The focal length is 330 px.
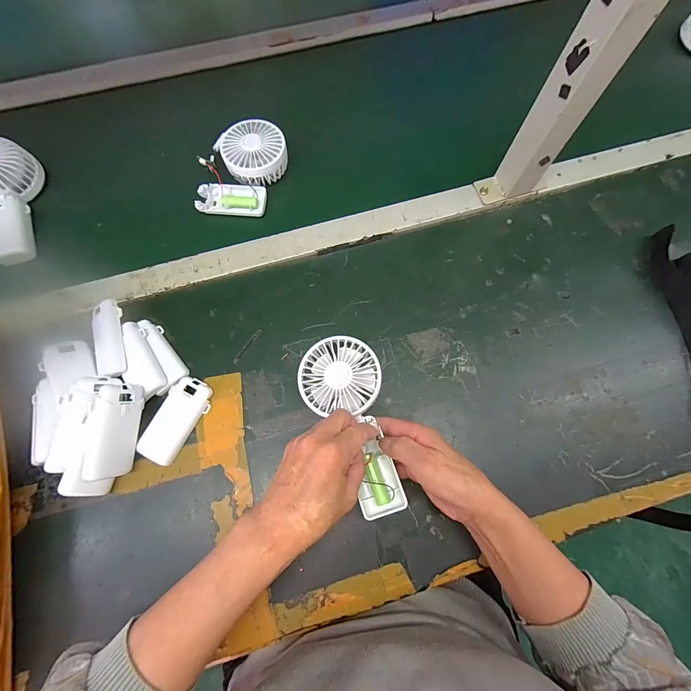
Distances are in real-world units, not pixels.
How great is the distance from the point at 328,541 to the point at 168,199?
1.848ft

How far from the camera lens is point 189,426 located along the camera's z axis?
36.6cm

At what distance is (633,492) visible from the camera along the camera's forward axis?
0.345 metres

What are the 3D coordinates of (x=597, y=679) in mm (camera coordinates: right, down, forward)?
(191, 254, 248)

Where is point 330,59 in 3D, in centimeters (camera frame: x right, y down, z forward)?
(-2.7, -49.8, 56.9)

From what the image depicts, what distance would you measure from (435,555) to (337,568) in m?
0.099

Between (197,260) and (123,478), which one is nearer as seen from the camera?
(123,478)

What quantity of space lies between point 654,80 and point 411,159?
0.468 metres

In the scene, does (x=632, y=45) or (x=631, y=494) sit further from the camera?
(x=631, y=494)

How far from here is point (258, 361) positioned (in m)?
0.397

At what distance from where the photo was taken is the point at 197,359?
1.308ft

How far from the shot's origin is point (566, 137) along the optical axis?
374 mm

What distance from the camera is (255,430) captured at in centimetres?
37.0

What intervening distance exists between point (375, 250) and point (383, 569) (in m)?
0.371

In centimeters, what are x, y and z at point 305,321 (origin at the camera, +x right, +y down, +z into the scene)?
(-5.1, -3.0, 41.4)

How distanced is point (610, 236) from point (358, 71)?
0.494 metres

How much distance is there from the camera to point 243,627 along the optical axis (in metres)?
0.311

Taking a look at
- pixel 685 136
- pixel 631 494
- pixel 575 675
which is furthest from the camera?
pixel 685 136

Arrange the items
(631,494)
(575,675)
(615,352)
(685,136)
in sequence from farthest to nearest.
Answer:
(685,136), (615,352), (631,494), (575,675)

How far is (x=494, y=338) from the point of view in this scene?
403mm

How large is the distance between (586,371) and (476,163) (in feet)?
1.347

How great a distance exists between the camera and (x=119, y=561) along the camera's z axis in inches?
13.01

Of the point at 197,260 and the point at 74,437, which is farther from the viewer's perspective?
the point at 197,260
